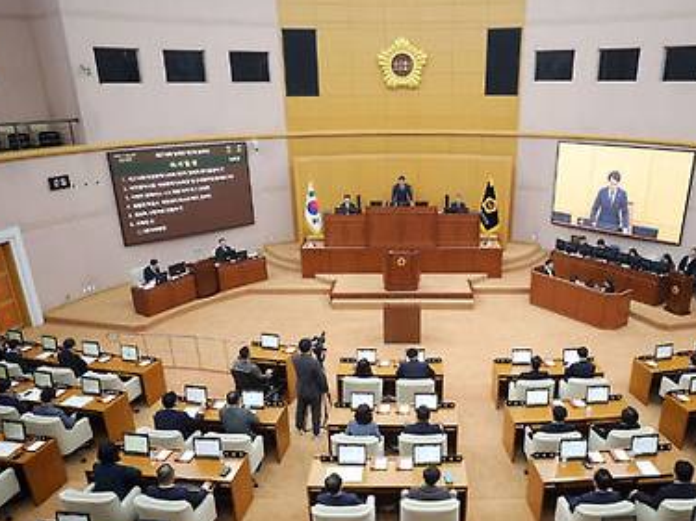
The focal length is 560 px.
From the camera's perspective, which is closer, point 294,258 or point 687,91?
point 687,91

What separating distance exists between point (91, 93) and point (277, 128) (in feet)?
17.4

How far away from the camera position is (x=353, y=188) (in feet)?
62.4

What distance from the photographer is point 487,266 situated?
1580 centimetres

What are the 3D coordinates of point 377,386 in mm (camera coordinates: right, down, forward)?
(508, 2014, 9031)

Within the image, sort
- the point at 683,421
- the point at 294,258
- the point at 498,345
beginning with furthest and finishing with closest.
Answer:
1. the point at 294,258
2. the point at 498,345
3. the point at 683,421

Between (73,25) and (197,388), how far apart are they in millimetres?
10622

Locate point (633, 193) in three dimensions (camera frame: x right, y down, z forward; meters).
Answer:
(8.13, -1.90, 15.16)

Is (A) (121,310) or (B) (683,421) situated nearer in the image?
(B) (683,421)

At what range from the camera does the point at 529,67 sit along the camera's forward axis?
55.3 feet

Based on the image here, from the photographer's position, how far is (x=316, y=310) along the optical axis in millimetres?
14805

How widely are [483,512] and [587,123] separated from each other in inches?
499

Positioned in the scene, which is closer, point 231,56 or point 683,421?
point 683,421

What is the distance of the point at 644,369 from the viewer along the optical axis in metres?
9.62

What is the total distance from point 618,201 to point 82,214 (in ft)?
47.9

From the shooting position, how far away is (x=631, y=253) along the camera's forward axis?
14.6m

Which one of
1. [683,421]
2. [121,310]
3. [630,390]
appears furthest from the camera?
[121,310]

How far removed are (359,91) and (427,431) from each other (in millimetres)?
13376

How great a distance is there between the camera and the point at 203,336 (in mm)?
13650

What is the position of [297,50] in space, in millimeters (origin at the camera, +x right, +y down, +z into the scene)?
(-1498, -6574, 17785)

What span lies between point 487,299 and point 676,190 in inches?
233

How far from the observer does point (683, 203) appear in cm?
1416

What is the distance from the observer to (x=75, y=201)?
15.1 metres
